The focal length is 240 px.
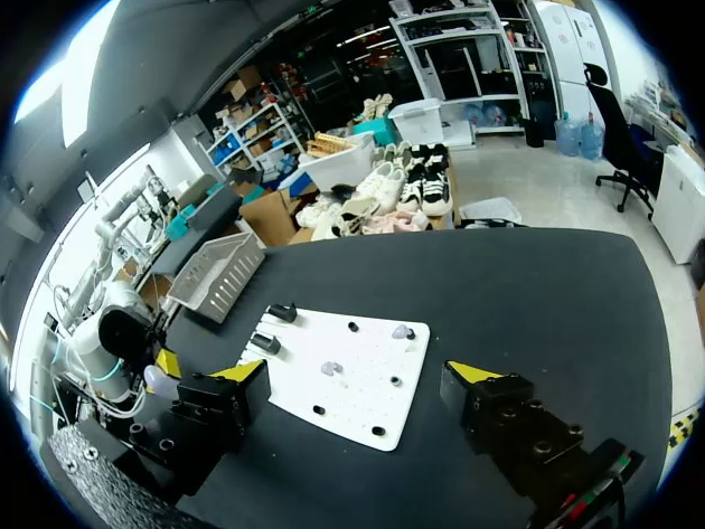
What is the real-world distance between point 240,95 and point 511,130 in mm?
3869

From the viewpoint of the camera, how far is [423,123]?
1122 mm

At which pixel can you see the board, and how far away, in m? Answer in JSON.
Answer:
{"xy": [363, 393], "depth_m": 0.243}

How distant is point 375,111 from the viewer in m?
1.321

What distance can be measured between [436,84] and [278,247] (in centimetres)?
273.2

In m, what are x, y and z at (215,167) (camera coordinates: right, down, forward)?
(-2.978, -2.162, 4.217)

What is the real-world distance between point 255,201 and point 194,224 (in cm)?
47.8

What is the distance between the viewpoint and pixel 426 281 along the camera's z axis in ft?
1.079

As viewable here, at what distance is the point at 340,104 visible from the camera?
311.3 cm

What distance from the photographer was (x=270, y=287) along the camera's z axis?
48.8cm

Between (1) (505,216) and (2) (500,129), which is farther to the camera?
(2) (500,129)

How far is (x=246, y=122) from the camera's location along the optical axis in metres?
3.044

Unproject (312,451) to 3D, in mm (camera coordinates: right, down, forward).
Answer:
(-49, 224, 216)

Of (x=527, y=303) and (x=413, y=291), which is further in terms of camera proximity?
(x=413, y=291)

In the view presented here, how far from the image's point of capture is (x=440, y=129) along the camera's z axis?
112.8cm

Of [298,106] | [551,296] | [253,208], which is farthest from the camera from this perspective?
[298,106]

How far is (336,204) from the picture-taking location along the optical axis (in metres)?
1.054

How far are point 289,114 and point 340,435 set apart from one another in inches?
148.52
